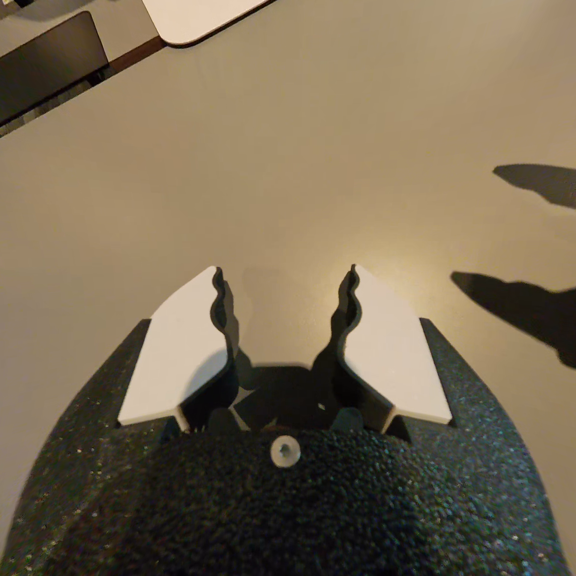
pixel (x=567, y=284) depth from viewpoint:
12.7 centimeters
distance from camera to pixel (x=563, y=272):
12.8 centimeters
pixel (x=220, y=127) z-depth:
18.9 centimeters
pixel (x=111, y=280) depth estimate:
17.2 centimeters
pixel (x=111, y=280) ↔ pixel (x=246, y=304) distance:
10.2 centimeters
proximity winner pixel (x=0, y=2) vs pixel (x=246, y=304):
pixel (x=246, y=304)
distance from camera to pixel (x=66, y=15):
25.7 centimeters
